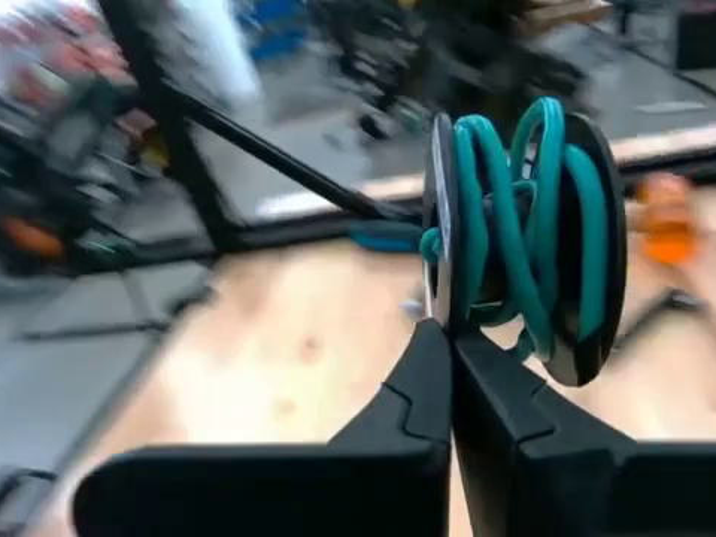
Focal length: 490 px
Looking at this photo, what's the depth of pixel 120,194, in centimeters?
It's 369.3 cm away.
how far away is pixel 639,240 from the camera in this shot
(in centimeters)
About 47.2 cm from the camera.
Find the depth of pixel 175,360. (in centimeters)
Depth: 52.3 cm.
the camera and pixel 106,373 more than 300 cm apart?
nope
